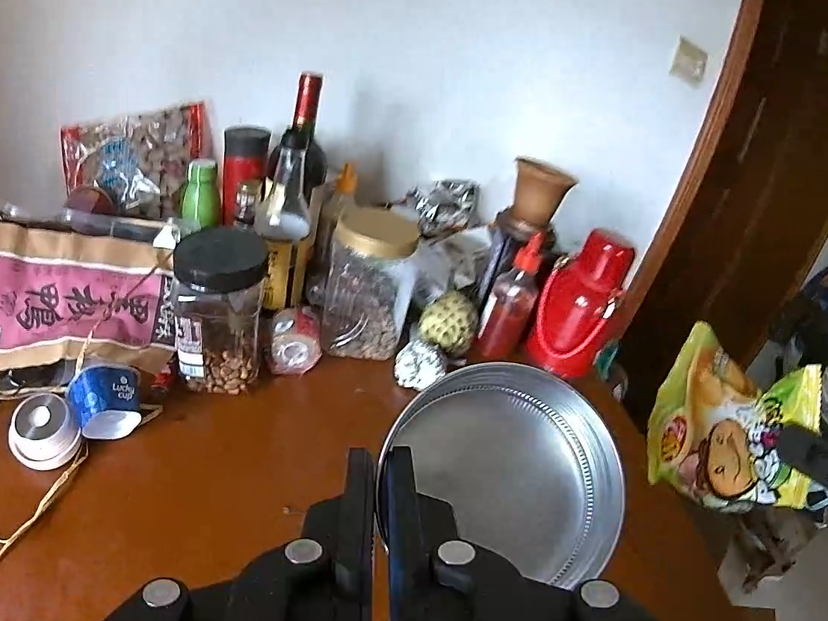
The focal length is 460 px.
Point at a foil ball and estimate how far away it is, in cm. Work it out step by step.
Location: (419, 364)
Opposite edges: (409, 388), (430, 344)
Size in pixels = √((430 - 409)² + (388 - 344)²) = 49 px
Physical size ≈ 5.4 cm
Distance = focal length × physical size / size in pixels = 460 × 5.4 / 49 = 50.7 cm
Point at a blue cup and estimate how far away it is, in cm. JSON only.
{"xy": [107, 400], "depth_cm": 34.3}
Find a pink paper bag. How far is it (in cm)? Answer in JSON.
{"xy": [60, 306], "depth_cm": 40.8}
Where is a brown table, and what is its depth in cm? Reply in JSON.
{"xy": [202, 508], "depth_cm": 35.5}
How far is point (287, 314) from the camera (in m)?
0.50
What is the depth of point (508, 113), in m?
0.67
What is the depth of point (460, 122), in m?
0.67
